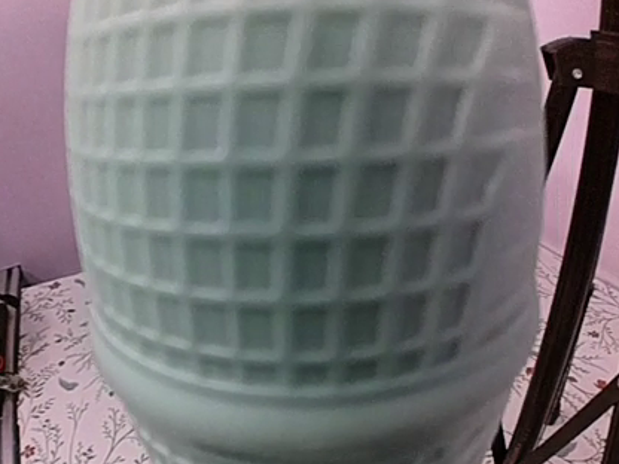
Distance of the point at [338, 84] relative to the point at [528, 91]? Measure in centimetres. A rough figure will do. 2 centimetres
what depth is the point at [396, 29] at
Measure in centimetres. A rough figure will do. 4 centimetres
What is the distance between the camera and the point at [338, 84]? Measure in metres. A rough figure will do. 0.04 metres
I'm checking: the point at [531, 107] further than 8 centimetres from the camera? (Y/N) N
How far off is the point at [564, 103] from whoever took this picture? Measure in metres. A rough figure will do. 0.21 metres
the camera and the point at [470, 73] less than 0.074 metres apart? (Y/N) Y
